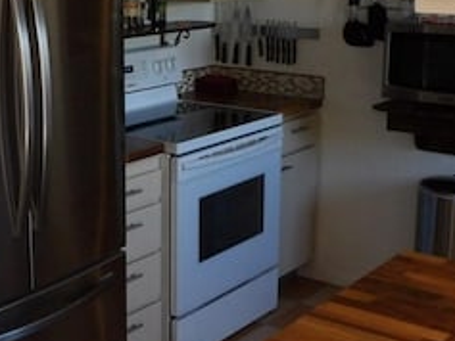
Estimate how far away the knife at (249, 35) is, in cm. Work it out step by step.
Edges: (248, 5), (248, 66)
Real size across the line of sight ≈ 30.6 cm
Size in pixels = 66 − 5 = 61 px
Focal length ≈ 850 px
Depth = focal length × real size / size in pixels = 850 × 30.6 / 61 = 426.4 cm
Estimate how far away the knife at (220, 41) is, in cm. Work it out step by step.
Edges: (220, 19), (221, 63)
Real size across the line of sight ≈ 22.2 cm
Size in pixels = √((221 − 220)² + (63 − 19)²) = 44 px
Depth = focal length × real size / size in pixels = 850 × 22.2 / 44 = 428.9 cm
